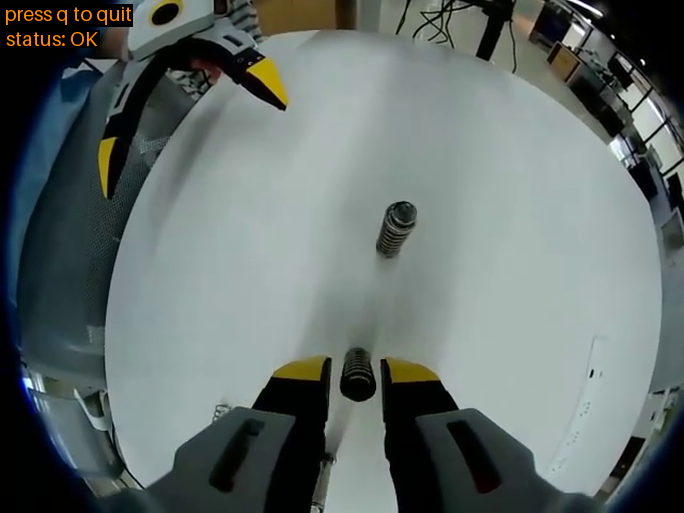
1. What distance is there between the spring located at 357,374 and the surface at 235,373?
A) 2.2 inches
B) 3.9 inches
B
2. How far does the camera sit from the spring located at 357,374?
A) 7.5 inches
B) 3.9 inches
B
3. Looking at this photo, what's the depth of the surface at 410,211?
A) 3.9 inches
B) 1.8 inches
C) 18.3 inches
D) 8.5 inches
A
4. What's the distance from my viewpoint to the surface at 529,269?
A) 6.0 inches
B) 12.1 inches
A
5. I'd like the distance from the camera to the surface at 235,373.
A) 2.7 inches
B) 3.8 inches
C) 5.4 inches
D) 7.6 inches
C
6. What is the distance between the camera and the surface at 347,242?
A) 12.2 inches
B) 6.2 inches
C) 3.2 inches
B
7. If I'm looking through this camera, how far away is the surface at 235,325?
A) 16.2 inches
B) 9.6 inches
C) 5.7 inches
C
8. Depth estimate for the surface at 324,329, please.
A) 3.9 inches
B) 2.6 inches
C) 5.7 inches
C
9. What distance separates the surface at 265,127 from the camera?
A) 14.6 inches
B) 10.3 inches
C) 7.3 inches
C
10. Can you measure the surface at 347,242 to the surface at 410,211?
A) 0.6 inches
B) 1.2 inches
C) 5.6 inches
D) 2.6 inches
D
